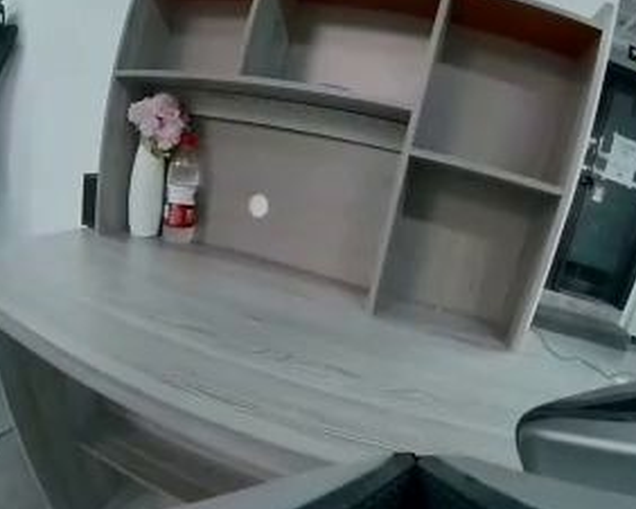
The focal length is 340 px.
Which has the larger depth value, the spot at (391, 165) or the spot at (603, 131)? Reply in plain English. The spot at (603, 131) is the more distant one.
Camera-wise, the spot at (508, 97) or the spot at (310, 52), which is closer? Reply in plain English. The spot at (508, 97), it seems.
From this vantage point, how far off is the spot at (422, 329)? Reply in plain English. The depth is 52.3cm.
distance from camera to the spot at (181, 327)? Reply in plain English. It's 42.7cm away.
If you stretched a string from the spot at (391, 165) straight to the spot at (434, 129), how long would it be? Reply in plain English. My estimate is 10.5cm.
